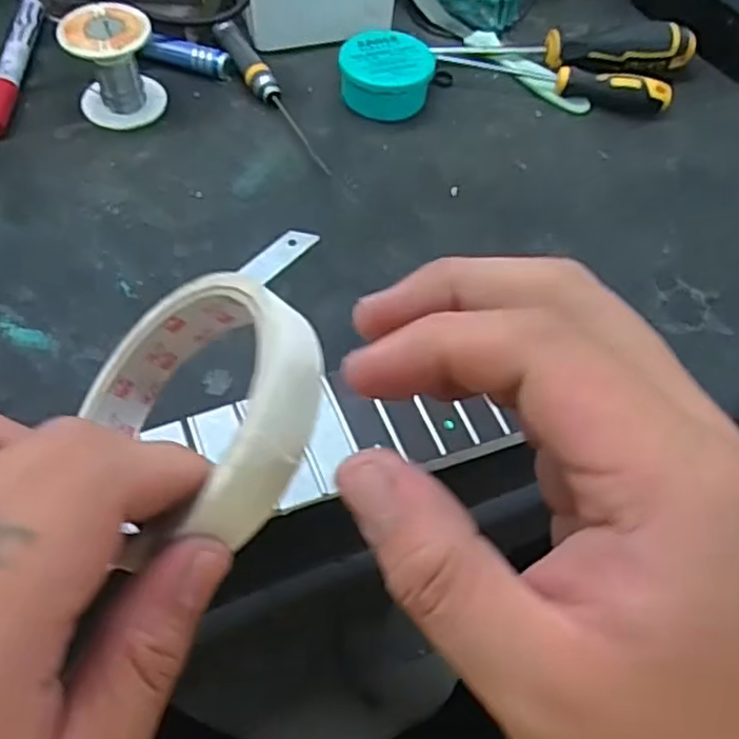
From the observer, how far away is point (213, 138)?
18.35 inches

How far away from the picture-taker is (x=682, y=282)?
42.1cm

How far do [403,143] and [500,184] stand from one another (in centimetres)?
7.3

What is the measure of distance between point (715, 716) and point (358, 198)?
362 mm

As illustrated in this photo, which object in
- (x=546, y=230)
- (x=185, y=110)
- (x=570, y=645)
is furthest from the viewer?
(x=185, y=110)

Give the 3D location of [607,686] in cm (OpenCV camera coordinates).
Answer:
(4.7, 6.3, 14.0)

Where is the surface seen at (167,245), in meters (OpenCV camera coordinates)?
(-0.118, -0.072, 0.410)

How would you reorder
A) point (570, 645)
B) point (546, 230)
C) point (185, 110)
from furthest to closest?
point (185, 110) > point (546, 230) > point (570, 645)

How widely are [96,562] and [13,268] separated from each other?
30.9 cm

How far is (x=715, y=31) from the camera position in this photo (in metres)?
0.527

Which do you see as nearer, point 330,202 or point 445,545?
point 445,545

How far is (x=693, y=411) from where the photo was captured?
151mm

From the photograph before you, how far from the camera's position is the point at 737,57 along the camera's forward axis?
1.720ft

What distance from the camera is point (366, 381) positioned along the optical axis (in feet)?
0.560

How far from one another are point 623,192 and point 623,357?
34.0 cm

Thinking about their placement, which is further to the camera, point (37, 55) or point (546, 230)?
point (37, 55)

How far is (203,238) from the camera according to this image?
1.362ft

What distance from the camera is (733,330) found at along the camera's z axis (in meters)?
0.402

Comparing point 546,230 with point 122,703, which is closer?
point 122,703

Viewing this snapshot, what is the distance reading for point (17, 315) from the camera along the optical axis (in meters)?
0.385

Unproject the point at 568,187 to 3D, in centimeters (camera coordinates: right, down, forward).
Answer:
(13.0, -11.8, 45.8)

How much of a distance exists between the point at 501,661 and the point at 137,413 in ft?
0.493

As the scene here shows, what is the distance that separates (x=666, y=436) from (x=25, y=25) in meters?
0.535
